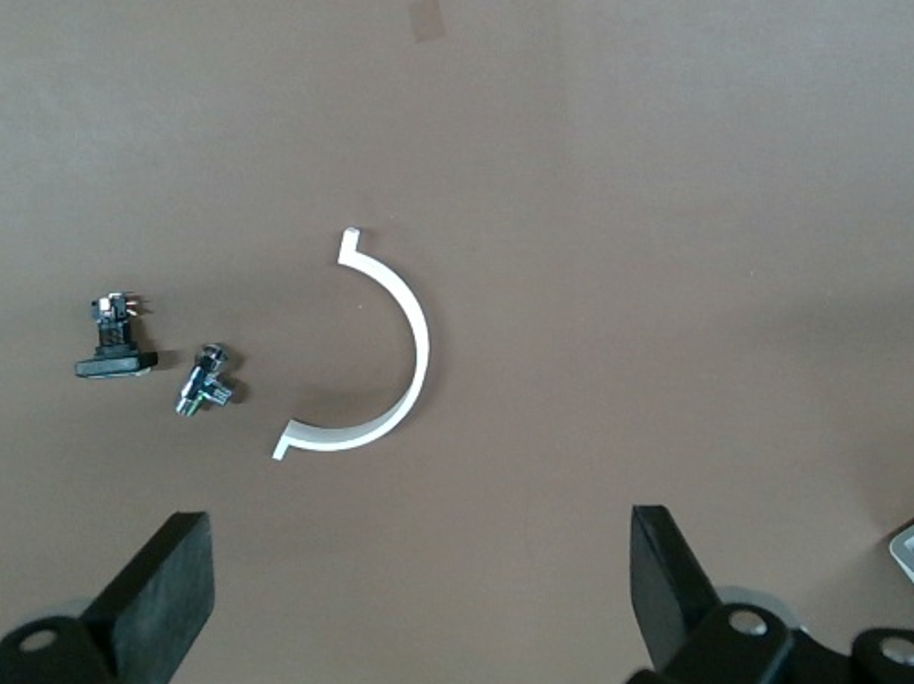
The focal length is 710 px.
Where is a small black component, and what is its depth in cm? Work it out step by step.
Pixel: (120, 358)
Opposite edges: (116, 292), (116, 376)
Span in pixels = 376 − 292 = 84 px
Physical span ≈ 6.6 cm
Distance from the camera = focal length × physical span ÷ span in pixels = 710 × 6.6 ÷ 84 = 55.8 cm
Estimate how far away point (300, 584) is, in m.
0.603
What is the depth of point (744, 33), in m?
0.521
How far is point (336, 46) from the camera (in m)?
0.528
